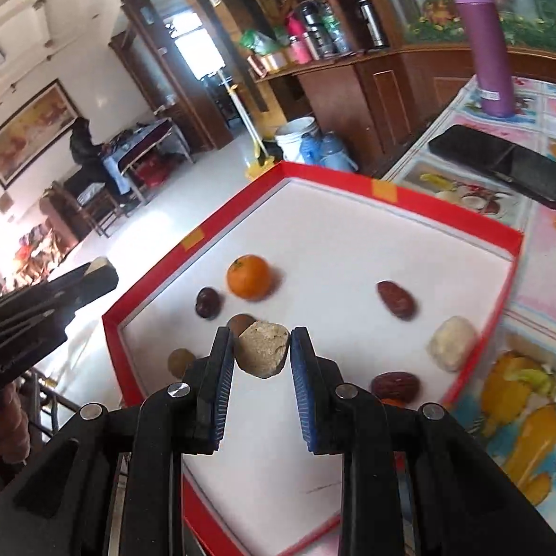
the orange at pixel (x=249, y=276) - width ... 3 centimetres
